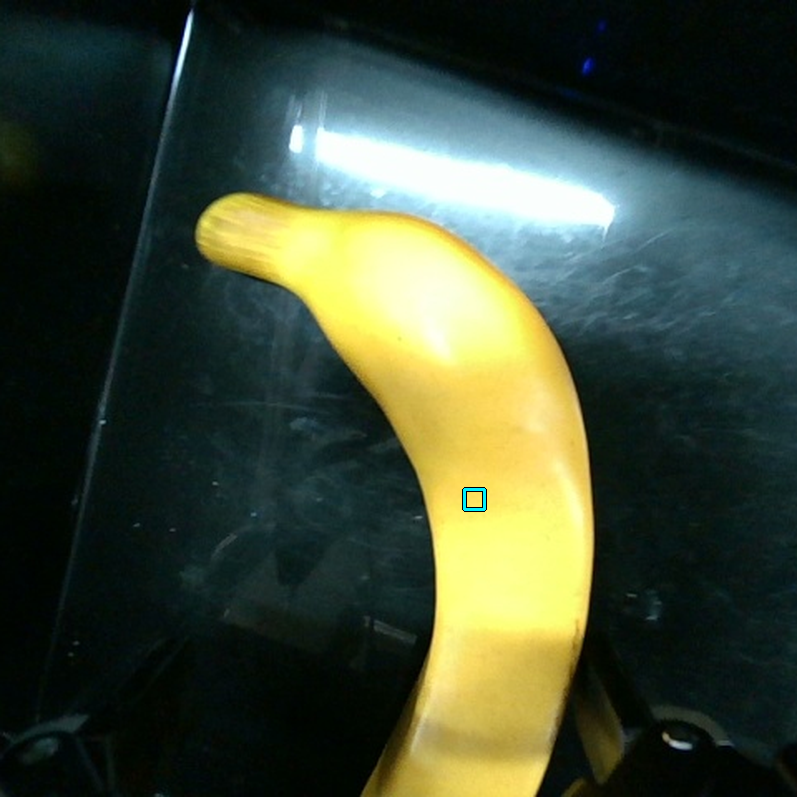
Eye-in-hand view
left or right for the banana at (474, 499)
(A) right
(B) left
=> (A)
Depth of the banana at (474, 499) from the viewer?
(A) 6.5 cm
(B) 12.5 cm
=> (B)
